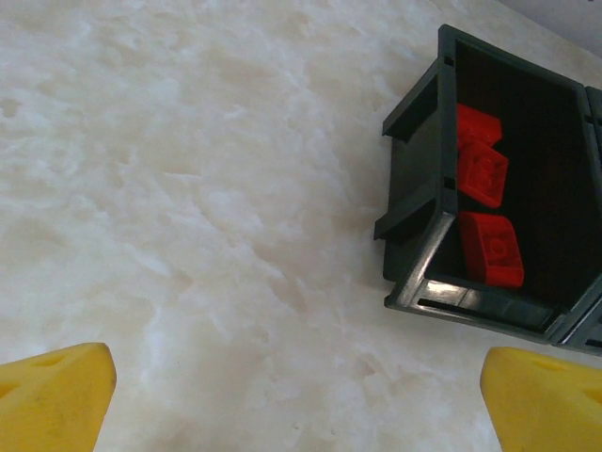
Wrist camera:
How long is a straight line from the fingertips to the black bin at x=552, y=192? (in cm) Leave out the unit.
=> 24.9
